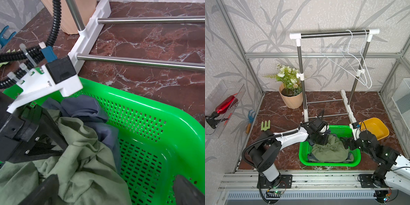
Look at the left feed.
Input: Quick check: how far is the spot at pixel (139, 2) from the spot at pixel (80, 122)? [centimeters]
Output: 51 centimeters
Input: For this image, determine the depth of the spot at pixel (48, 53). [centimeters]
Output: 15 centimeters
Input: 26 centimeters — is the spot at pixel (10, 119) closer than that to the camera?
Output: yes
